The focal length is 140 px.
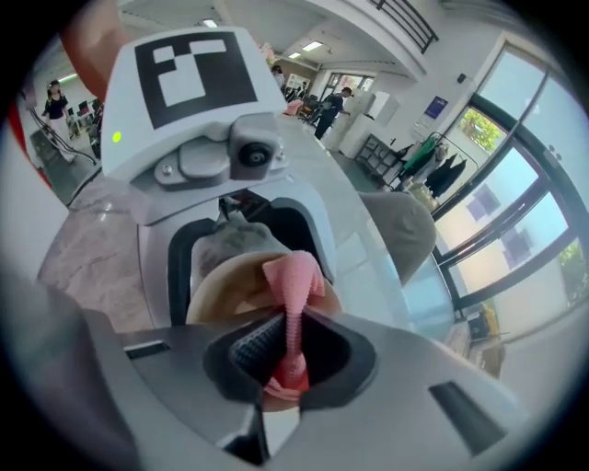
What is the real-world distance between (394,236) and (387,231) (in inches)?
1.27

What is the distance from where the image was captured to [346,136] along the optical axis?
285.8 cm

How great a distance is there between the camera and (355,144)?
271.2cm

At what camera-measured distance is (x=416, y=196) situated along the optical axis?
220.1cm

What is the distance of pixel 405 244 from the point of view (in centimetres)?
42.3

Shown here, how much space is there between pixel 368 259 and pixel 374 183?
10.167 ft

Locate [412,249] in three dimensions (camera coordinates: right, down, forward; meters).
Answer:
(0.401, 0.049, 0.397)

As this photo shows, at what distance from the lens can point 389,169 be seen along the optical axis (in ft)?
7.93

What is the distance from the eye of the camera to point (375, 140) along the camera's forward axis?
2.48 metres

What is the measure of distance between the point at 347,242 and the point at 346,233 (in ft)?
0.08

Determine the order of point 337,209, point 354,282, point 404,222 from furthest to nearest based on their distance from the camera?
point 404,222 → point 337,209 → point 354,282

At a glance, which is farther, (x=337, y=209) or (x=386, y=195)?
(x=386, y=195)

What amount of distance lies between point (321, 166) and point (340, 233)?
0.919 ft

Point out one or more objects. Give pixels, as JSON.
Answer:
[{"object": "pink cloth", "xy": [295, 277]}]

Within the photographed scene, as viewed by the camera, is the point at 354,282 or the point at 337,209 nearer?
the point at 354,282

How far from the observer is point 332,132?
9.191 ft

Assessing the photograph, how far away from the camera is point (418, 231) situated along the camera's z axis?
0.40m

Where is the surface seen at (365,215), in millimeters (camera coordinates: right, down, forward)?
(194, -56, 364)
